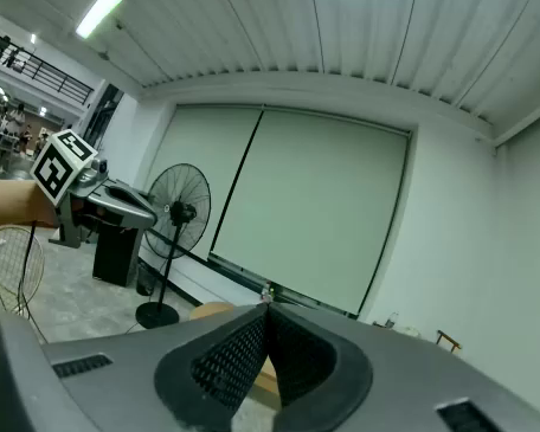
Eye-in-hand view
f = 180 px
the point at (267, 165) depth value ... 198.1 centimetres.
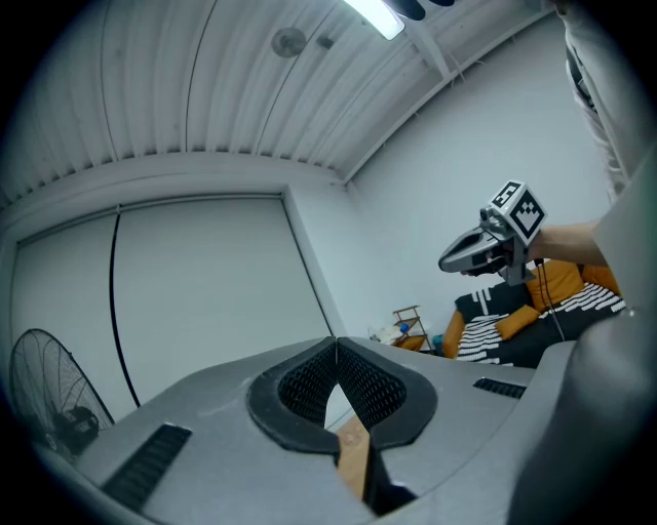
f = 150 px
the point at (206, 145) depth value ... 101.4 centimetres.
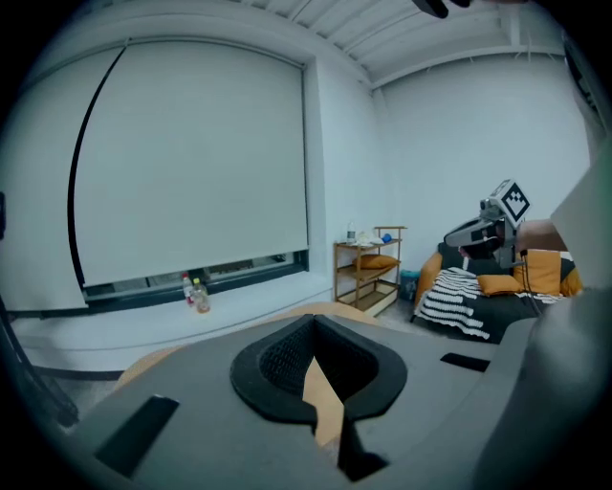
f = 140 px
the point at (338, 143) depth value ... 106.4 centimetres.
